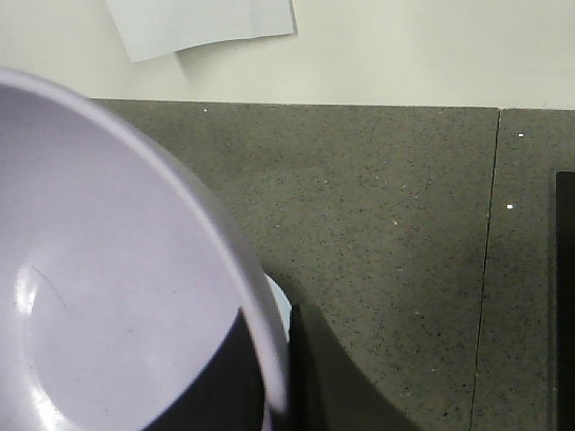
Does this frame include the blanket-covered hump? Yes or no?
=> no
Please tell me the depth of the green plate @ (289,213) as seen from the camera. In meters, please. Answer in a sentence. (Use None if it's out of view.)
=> None
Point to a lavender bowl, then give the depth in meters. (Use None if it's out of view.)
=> (81,294), 0.159 m
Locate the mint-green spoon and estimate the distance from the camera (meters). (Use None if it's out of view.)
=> None
